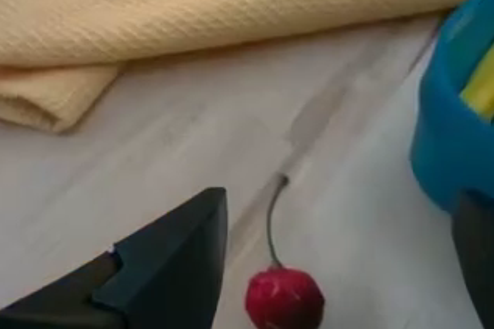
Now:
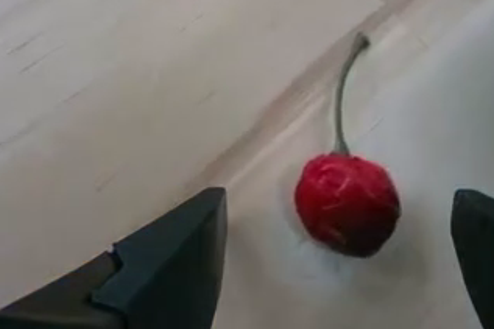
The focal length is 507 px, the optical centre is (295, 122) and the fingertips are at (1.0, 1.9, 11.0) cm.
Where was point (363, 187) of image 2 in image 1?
[289, 292]
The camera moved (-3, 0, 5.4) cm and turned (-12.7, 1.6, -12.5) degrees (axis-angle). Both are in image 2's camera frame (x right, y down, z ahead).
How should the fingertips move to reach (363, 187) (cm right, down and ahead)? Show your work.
In image 1: (289, 292)
Lens distortion: small
Corrected for the turn = (289, 292) rotated by (12.7, -1.6, 12.5) degrees = (252, 168)
Shift in x = 252 − 363 = -111 px
Pixels from centre = 252 − 295 = -43 px
Depth = (focal length × move right − pixels from centre × move ahead) / shift = (507 × (-3) − (-43) × 5.4) / (-111) = (-1521 − (-232.2)) / (-111) = -1288.8 / (-111) = 11.6 cm
Right of the camera = (x − centre x) × depth / focal length = (363 − 295) × 11.6 / 507 = 1.6 cm
Down from the camera = (y − centre y) × depth / focal length = (187 − 122) × 11.6 / 507 = 1.5 cm
From the fingertips = (right, down, depth) − fingertips = (1.6, 1.5, 11.6) − (1.0, 1.9, 11.0) = (0.6, -0.4, 0.6) cm
Would the fingertips close on that exact spot? maybe
